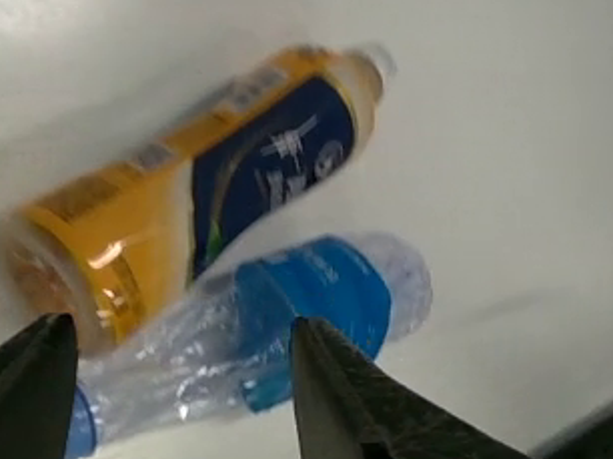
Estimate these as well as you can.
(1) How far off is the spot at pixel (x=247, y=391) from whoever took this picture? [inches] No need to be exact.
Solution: The spot at pixel (x=247, y=391) has a depth from the camera of 15 inches.
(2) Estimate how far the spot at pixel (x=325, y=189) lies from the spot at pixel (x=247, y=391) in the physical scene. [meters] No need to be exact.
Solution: As the crow flies, the spot at pixel (x=247, y=391) to the spot at pixel (x=325, y=189) is 0.12 meters.
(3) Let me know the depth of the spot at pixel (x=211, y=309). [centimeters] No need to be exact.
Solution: The spot at pixel (x=211, y=309) lies at roughly 36 centimeters from the camera.
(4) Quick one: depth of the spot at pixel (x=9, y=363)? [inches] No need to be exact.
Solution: In this image, the depth of the spot at pixel (x=9, y=363) is roughly 4 inches.
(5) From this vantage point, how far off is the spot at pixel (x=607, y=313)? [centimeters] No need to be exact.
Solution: Measured from the camera, the spot at pixel (x=607, y=313) is 65 centimeters away.
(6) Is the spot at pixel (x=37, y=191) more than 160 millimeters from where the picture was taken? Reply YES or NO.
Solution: YES
